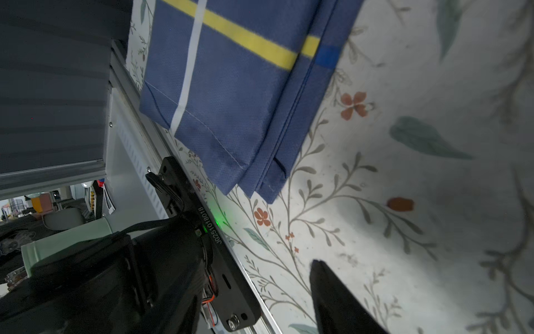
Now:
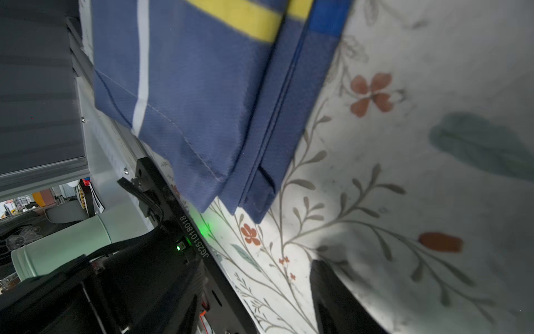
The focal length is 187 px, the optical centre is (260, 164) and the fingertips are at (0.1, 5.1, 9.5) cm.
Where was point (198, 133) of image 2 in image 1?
[227, 132]
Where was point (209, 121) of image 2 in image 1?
[237, 122]
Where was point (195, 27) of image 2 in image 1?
[236, 57]
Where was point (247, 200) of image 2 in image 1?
[262, 184]
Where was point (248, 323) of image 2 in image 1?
[254, 303]
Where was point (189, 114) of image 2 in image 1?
[220, 118]
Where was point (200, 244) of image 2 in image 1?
[214, 232]
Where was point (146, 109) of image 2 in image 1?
[183, 114]
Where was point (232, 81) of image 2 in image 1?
[261, 93]
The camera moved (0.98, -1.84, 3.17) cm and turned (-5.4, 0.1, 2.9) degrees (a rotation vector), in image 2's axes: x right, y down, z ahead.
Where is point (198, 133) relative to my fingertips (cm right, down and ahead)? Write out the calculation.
In image 1: (227, 132)
Lens distortion: small
With the camera's turn undone = (227, 132) rotated by (5.4, -0.1, -2.9) degrees = (224, 115)
Parallax in x = 224 − 198 = 26 px
Pixels from centre = 224 − 260 = -36 px
Depth = (focal length × move right − pixels from centre × move ahead) ÷ parallax = (187 × 0.98 − (-36) × 3.17) ÷ 26 = (183.26 − (-114.12)) ÷ 26 = 297.38 ÷ 26 = 11.4 cm
Right of the camera = (x − centre x) × depth ÷ focal length = (198 − 260) × 11.4 ÷ 187 = -3.8 cm
Down from the camera = (y − centre y) × depth ÷ focal length = (133 − 164) × 11.4 ÷ 187 = -1.9 cm
From the fingertips = (right, down, depth) − fingertips = (-3.8, -1.9, 11.4) − (0.1, 5.1, 9.5) = (-3.9, -7.0, 1.9) cm
Between the fingers? no
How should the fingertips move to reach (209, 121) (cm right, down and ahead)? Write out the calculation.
In image 1: (237, 122)
Lens distortion: small
With the camera's turn undone = (237, 122) rotated by (5.4, -0.1, -2.9) degrees = (233, 104)
Parallax in x = 233 − 209 = 24 px
Pixels from centre = 233 − 260 = -27 px
Depth = (focal length × move right − pixels from centre × move ahead) ÷ parallax = (187 × 0.98 − (-27) × 3.17) ÷ 24 = (183.26 − (-85.59)) ÷ 24 = 268.85 ÷ 24 = 11.2 cm
Right of the camera ≈ -3.0 cm
Down from the camera ≈ -2.4 cm
From the fingertips = (right, down, depth) − fingertips = (-3.0, -2.4, 11.2) − (0.1, 5.1, 9.5) = (-3.1, -7.5, 1.7) cm
Between the fingers? no
